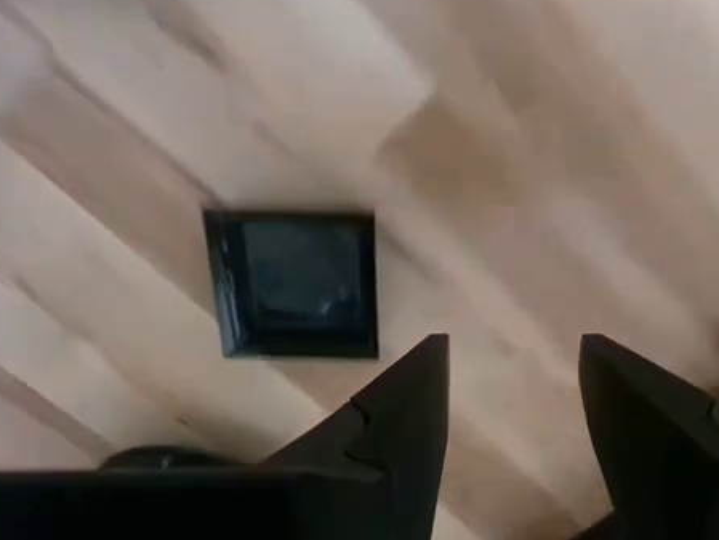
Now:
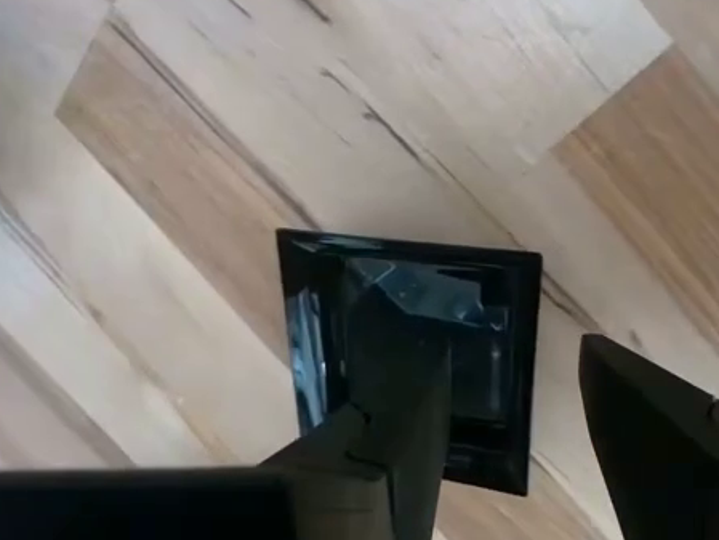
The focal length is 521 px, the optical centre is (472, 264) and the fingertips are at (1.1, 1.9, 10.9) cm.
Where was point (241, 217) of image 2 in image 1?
[160, 199]
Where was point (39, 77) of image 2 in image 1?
out of view
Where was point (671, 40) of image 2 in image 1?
[435, 86]
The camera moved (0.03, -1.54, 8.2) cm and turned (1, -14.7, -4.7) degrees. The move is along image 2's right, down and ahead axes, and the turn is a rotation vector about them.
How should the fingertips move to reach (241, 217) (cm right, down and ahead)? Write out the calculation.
Match in image 1: (160, 199)
Lens distortion: small
With the camera's turn undone = (160, 199) rotated by (-1, 14.7, 4.7) degrees = (326, 197)
Shift in x = 326 - 241 = 85 px
Pixels from centre = 326 - 472 = -146 px
Depth = (focal length × move right - pixels from centre × move ahead) / shift = (521 × 0.03 - (-146) × 8.2) / 85 = (15.63 - (-1197.2)) / 85 = 1212.83 / 85 = 14.3 cm
Right of the camera = (x - centre x) × depth / focal length = (241 - 472) × 14.3 / 521 = -6.3 cm
Down from the camera = (y - centre y) × depth / focal length = (217 - 264) × 14.3 / 521 = -1.3 cm
Offset = (right, down, depth) - fingertips = (-6.3, -1.3, 14.3) - (1.1, 1.9, 10.9) = (-7.4, -3.2, 3.4) cm
Would the fingertips close on that exact spot? no
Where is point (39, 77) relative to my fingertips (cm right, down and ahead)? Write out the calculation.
Match in image 1: out of view, so can't triangulate
Depth ≈ 14.8 cm
Right of the camera ≈ -12.5 cm
Down from the camera ≈ -5.4 cm
Offset = (right, down, depth) - fingertips = (-12.5, -5.4, 14.8) - (1.1, 1.9, 10.9) = (-13.6, -7.3, 3.9) cm
Would the fingertips close on that exact spot? no
